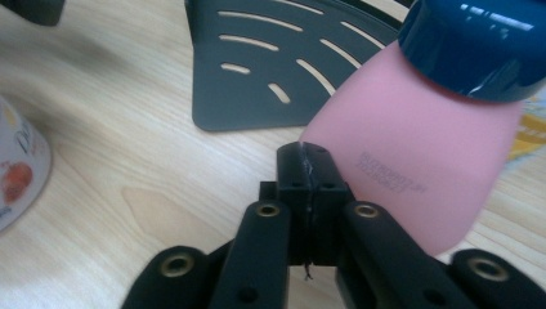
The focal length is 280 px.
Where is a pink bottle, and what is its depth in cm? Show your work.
Pixel: (414, 125)
Opposite edges: (384, 49), (509, 146)
Apparent span = √((509 - 384)² + (146 - 49)²) = 158 px
Real span ≈ 4.7 cm
Depth = focal length × real span / apparent span = 280 × 4.7 / 158 = 8.3 cm
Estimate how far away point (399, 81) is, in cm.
8.7
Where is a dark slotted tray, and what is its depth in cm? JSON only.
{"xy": [280, 48], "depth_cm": 25.1}
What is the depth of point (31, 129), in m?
0.165
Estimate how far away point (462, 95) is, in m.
0.079
